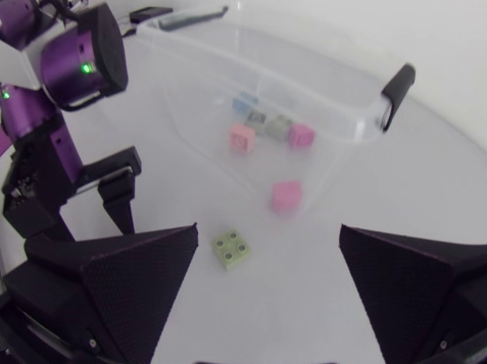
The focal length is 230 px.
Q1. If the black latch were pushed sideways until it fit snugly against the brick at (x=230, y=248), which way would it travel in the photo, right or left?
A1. Left.

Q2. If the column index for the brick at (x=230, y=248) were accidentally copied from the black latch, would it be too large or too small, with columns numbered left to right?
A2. Too large.

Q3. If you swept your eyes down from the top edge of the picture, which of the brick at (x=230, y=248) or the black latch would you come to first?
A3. The black latch.

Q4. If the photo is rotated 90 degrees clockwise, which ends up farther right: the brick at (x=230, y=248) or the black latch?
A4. The black latch.

